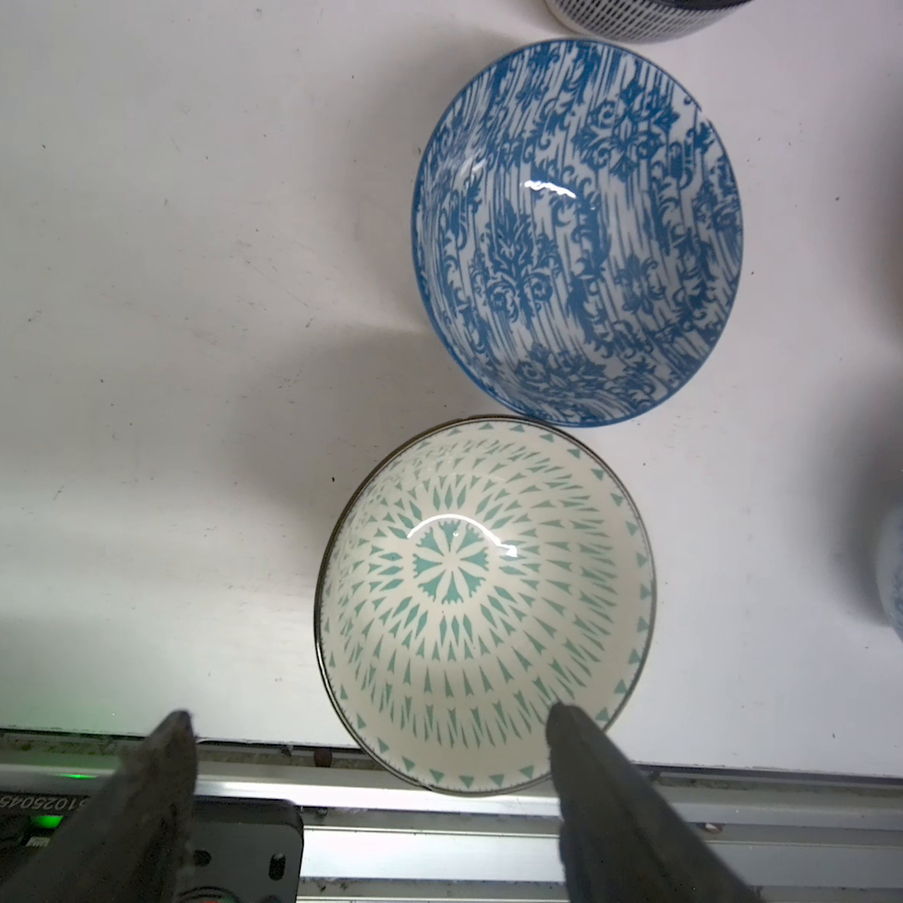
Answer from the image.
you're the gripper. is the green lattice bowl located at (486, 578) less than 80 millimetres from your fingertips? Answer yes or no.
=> No
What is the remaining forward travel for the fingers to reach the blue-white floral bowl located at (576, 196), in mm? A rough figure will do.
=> Approximately 165 millimetres.
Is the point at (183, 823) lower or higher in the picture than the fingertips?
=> In the picture, the point at (183, 823) appears lower than the fingertips.
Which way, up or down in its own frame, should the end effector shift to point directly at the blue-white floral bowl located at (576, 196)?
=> In the tool frame, the vertical direction toward the blue-white floral bowl located at (576, 196) is up.
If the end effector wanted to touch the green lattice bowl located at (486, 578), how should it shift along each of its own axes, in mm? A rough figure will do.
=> Measured from the fingertips in the gripper's own frame, the green lattice bowl located at (486, 578) lies 46 millimetres to the right, 60 millimetres down and 110 millimetres forward.
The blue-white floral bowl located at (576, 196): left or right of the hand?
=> For the blue-white floral bowl located at (576, 196), it's right.
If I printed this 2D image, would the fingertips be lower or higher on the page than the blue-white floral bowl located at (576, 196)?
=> The fingertips are lower in the 2D image.
